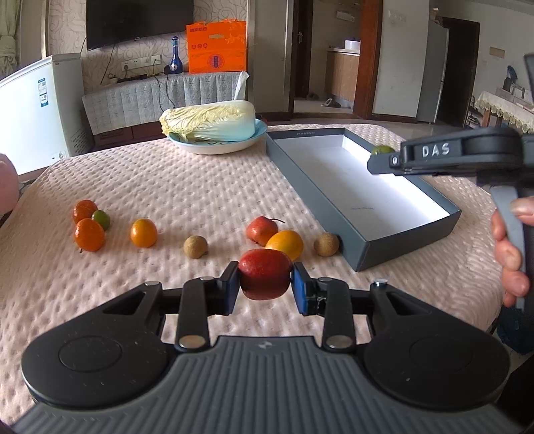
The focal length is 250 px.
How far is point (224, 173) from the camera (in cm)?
39.8
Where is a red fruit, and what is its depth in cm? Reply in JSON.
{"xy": [264, 279], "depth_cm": 13.7}
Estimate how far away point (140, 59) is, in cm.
162.4
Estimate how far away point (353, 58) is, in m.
2.63
